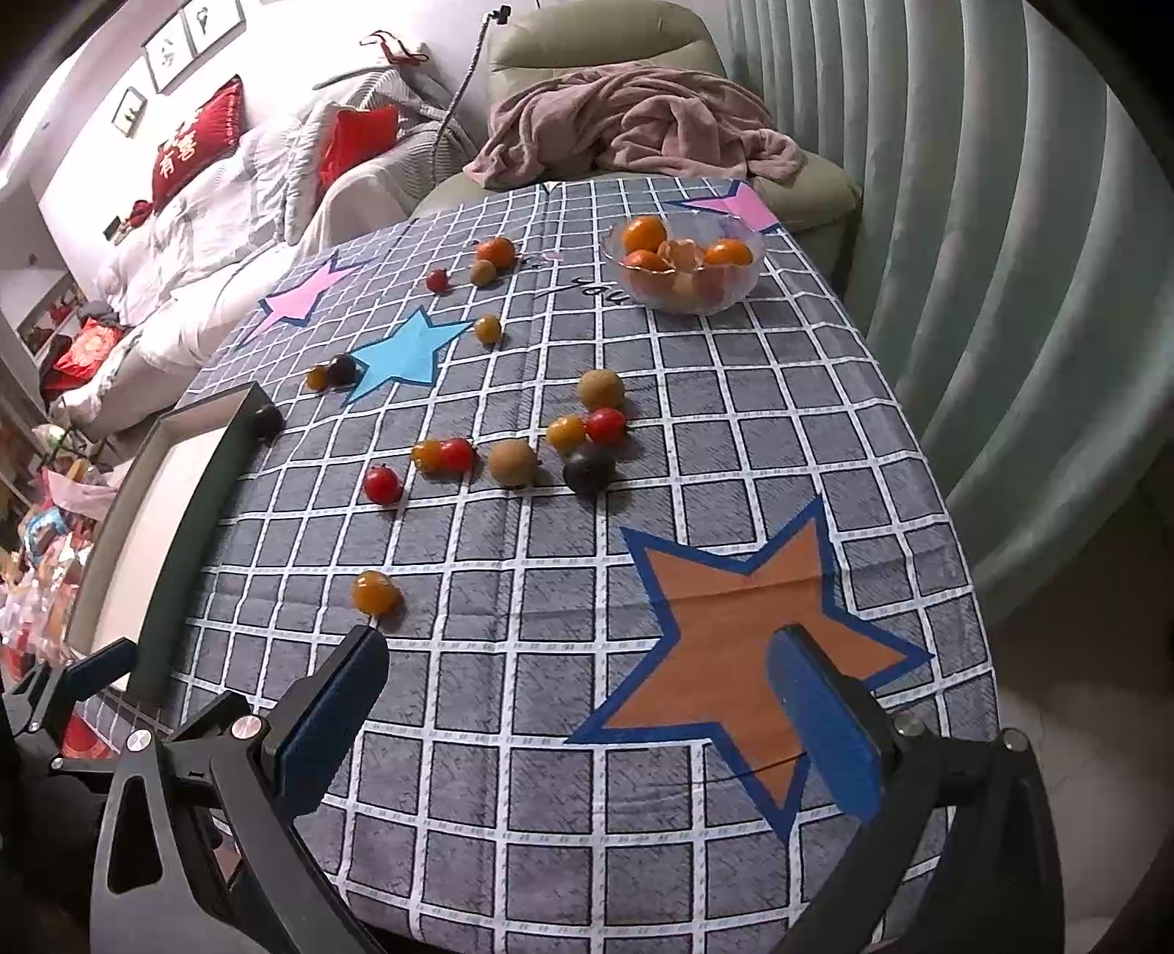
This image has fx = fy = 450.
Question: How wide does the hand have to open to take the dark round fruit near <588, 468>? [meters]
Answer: Around 0.025 m, I'd say.

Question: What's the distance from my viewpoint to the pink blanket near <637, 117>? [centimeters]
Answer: The camera is 67.2 cm from the pink blanket near <637, 117>.

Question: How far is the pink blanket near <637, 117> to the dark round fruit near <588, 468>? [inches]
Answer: Estimated: 35.5 in.

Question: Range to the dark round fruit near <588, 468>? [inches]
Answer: I'd say 8.8 in.

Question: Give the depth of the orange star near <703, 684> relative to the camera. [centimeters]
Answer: 17.2 cm.

